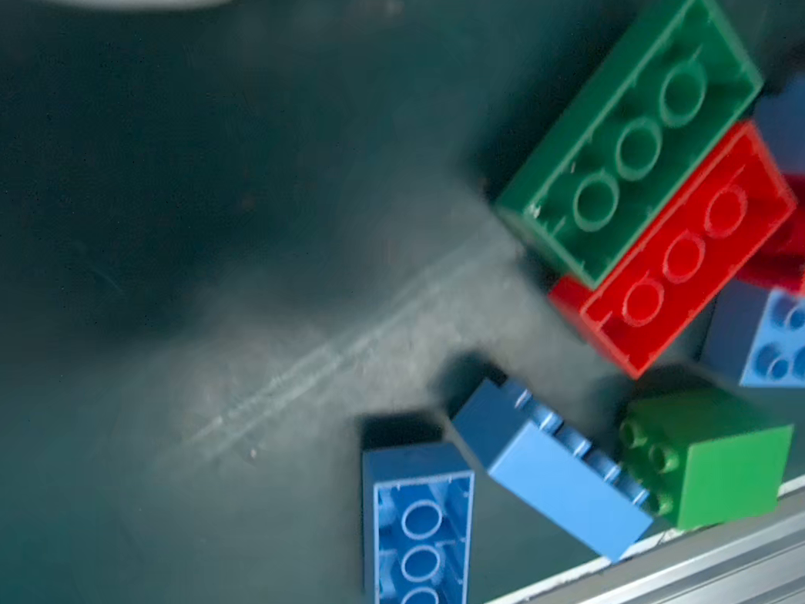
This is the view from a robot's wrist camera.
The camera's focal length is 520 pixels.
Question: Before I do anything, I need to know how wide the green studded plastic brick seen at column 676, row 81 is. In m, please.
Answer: 0.036

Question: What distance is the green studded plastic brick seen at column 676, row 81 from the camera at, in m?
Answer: 0.134

